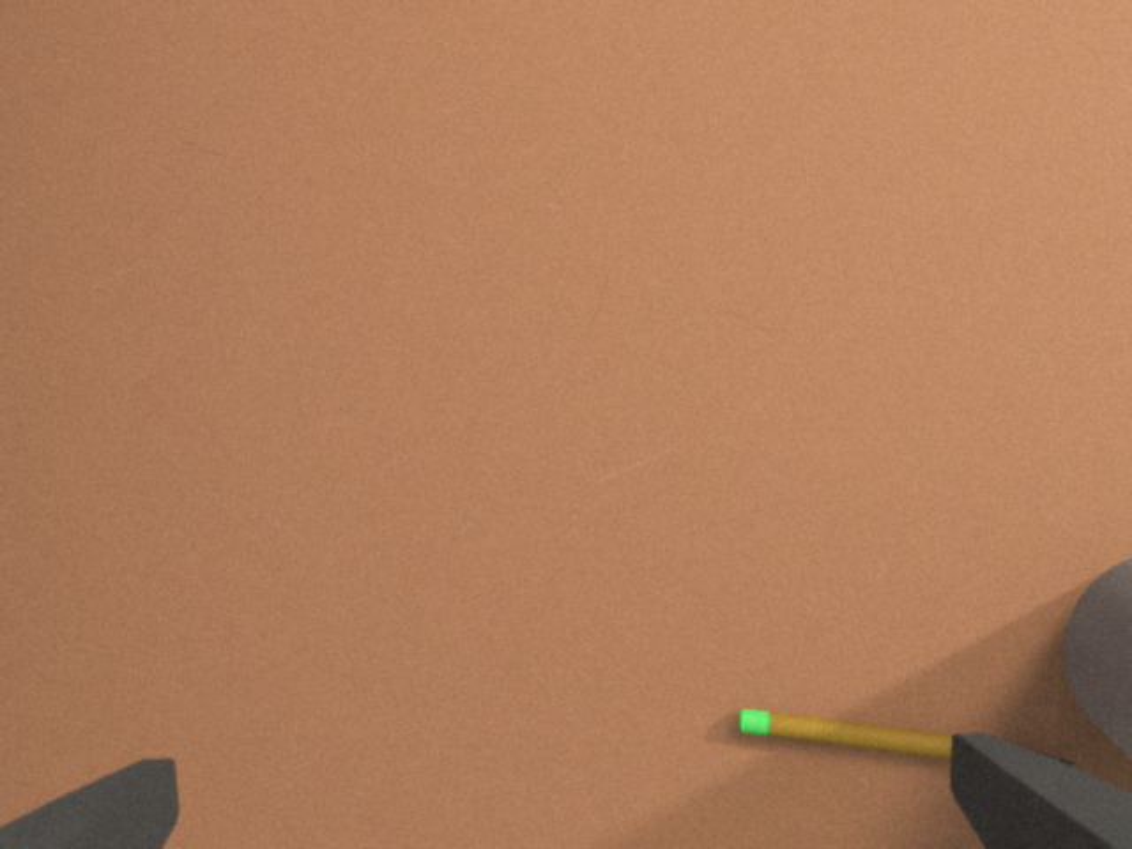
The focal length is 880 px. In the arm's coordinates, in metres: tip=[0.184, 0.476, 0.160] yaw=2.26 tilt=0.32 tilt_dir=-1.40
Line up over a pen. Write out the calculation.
Pen: at (851, 734)
Spot straight below the gripper: (713, 569)
Gap right in the image ~ 0.045 m
Gap up in the image ~ -0.053 m
Image right, in the arm's axes = (cos(yaw), sin(yaw)) = (cos(2.26), sin(2.26)) = (-0.636, 0.772)
Image up, in the arm's axes = (-sin(yaw), cos(yaw)) = (-0.772, -0.636)
Move = gap right * image right + gap up * image up = 0.045 * (-0.636, 0.772) + (-0.053) * (-0.772, -0.636) = (0.012, 0.068) m
Target = tip + move = (0.184, 0.476) + (0.012, 0.068) = (0.196, 0.544) m
Length of the move = sqrt(0.012**2 + 0.068**2) = 0.069 m
Already lined up (within 0.02 m)? 0.069 >= 0.02, so no
